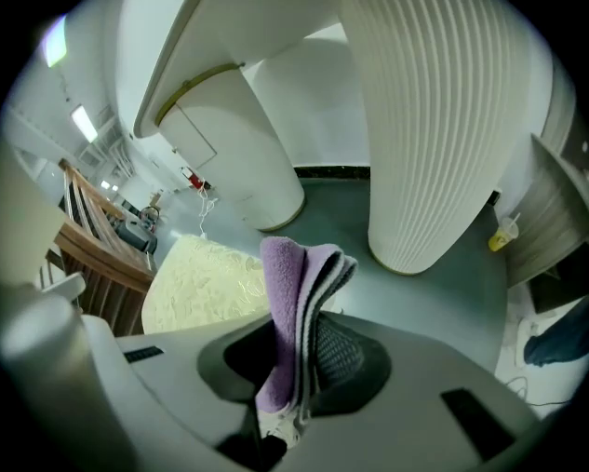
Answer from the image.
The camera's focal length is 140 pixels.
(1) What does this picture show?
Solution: A gripper holds folded purple and grey cloths above a green floor in a white indoor space with large rounded columns.
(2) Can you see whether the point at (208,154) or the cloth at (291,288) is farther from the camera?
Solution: point at (208,154)
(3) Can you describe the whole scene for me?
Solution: Seen through a wide fisheye lens, a gripper is holding a folded bundle of purple, white and dark grey cloth. Behind it are a pale yellow surface, a green floor and two big white columns, one of them ribbed. A wooden railing stands on the left, and a yellow cup with a straw and part of someone's blue-clad leg are on the right.
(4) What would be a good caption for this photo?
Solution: A gripper holding folded purple and grey cloths in a white-columned room.
